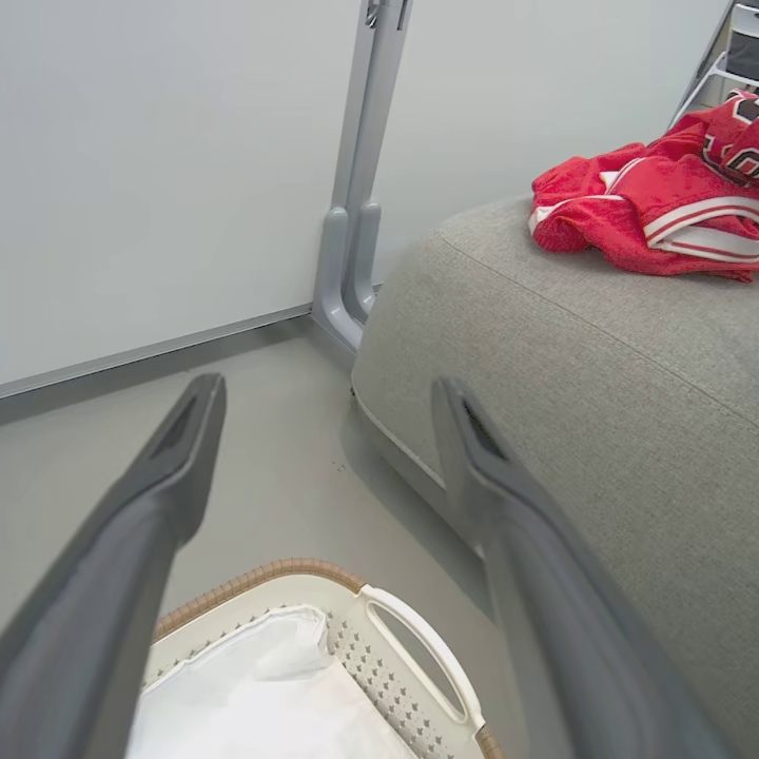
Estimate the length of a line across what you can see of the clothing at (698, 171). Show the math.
Real span ≈ 13.1 cm
Opposite edges: (689, 271), (704, 111)
Span in the image = sqrt((704 - 689)^2 + (271 - 111)^2) = 161 px
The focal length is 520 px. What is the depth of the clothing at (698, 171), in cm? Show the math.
Depth = focal length * real span / span in the image = 520 * 13.1 / 161 = 42.3 cm
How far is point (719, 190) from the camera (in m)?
0.40
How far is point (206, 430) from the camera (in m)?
0.10
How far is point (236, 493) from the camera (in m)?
0.66
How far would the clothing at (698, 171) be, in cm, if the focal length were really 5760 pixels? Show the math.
Depth = focal length * real span / span in the image = 5760 * 13.1 / 161 = 468.7 cm
